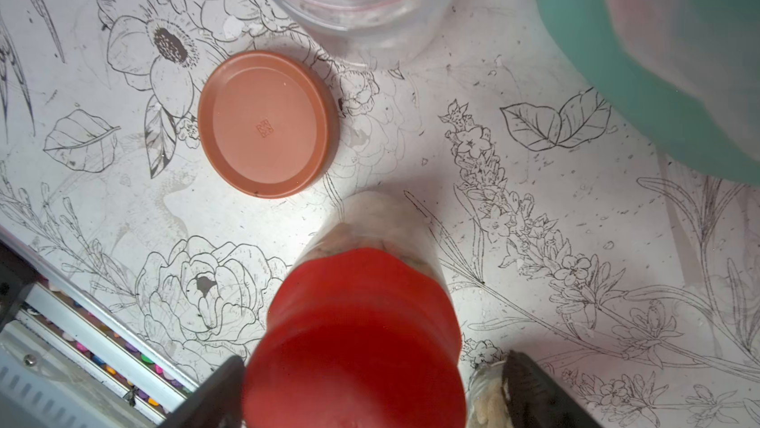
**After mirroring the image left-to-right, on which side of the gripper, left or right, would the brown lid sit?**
right

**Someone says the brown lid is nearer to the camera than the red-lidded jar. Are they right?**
no

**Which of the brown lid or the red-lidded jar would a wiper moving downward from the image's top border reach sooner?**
the brown lid

